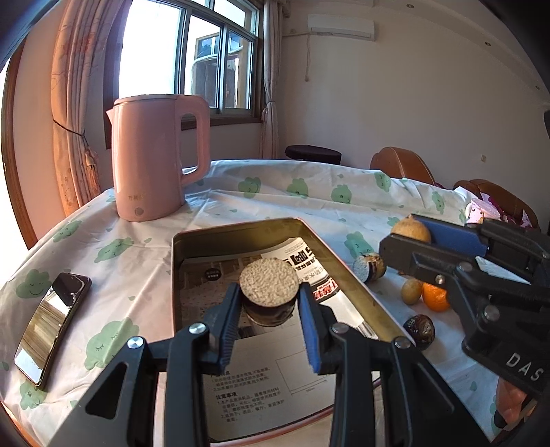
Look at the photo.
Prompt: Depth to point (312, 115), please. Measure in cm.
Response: ~218.9 centimetres

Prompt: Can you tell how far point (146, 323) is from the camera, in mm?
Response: ~158 millimetres

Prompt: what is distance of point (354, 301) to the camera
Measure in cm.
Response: ~17.3 centimetres

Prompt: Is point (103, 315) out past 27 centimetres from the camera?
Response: no

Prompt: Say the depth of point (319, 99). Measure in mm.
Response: ~2059 millimetres

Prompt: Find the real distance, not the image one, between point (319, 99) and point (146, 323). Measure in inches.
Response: ~103.7 inches

